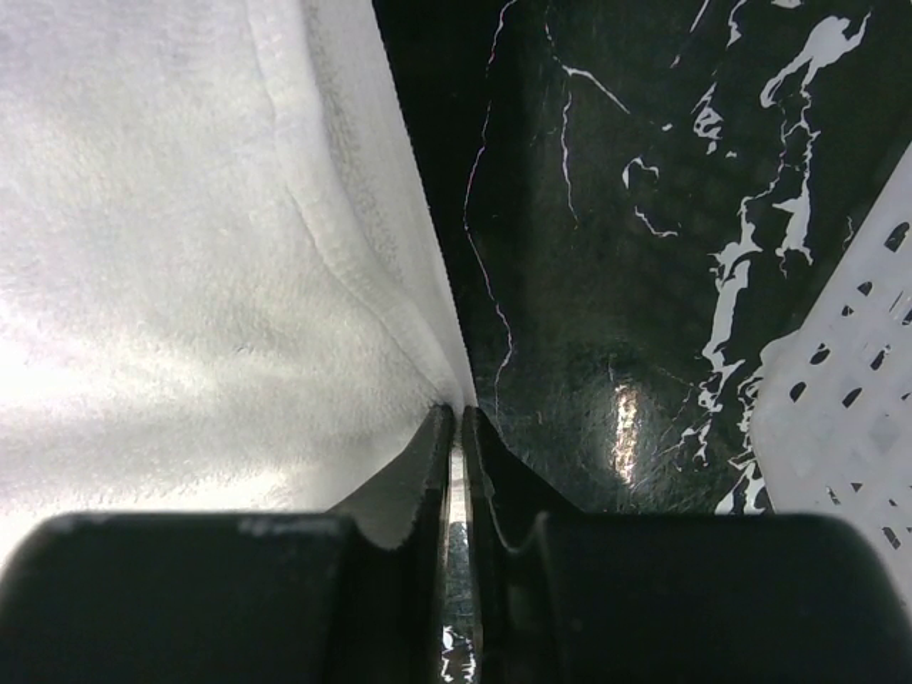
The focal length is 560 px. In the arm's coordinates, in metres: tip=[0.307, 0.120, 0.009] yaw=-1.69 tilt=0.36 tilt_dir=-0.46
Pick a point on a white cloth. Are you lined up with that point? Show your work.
White cloth: at (230, 328)
Spot straight below the gripper: (455, 420)
Offset right in the image ≈ -0.051 m
Offset up in the image ≈ 0.033 m
Image right, in the arm's axes = (cos(yaw), sin(yaw)) = (cos(-1.69), sin(-1.69)) = (-0.119, -0.993)
Image up, in the arm's axes = (-sin(yaw), cos(yaw)) = (0.993, -0.119)
Move = offset right * image right + offset up * image up = -0.051 * (-0.119, -0.993) + 0.033 * (0.993, -0.119) = (0.039, 0.047) m
New position = tip + move = (0.307, 0.120) + (0.039, 0.047) = (0.346, 0.167) m
Distance to move = sqrt(0.039^2 + 0.047^2) = 0.061 m
Lined up (within 0.02 m)? 0.061 >= 0.02, so no
